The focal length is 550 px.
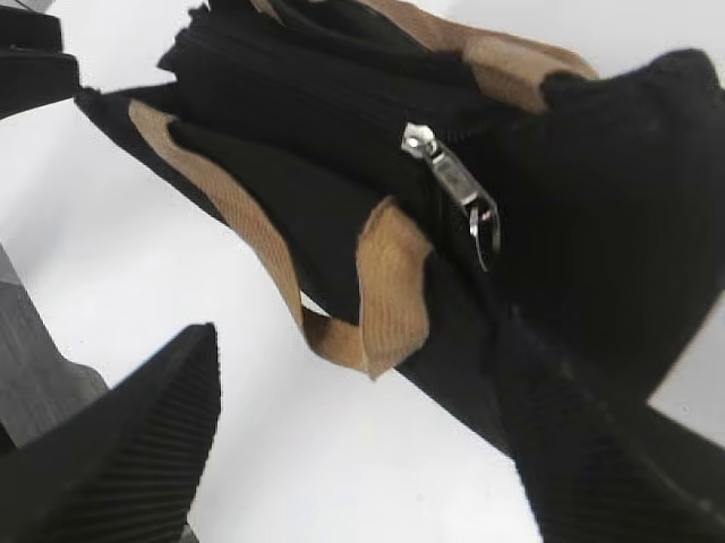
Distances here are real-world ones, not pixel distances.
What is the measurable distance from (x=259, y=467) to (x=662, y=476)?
363 mm

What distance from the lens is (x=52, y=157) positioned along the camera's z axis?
1.962 ft

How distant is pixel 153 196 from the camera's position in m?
0.50

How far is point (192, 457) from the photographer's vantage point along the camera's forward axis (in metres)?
0.10

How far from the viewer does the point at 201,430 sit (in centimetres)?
10.8

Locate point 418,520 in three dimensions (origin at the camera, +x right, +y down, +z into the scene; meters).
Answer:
(0.031, 0.158, 0.328)

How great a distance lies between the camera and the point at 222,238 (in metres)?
0.44

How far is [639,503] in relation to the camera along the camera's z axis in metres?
0.07

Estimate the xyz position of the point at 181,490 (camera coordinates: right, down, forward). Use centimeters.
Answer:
(-3.3, 4.3, 10.0)

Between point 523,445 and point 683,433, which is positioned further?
point 523,445

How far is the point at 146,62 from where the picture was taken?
0.53m

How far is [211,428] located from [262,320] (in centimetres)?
29.8

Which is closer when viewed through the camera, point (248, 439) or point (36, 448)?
point (36, 448)

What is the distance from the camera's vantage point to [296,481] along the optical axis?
37.4 centimetres

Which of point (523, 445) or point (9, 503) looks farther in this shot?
point (523, 445)

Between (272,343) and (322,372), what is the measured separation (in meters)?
0.05
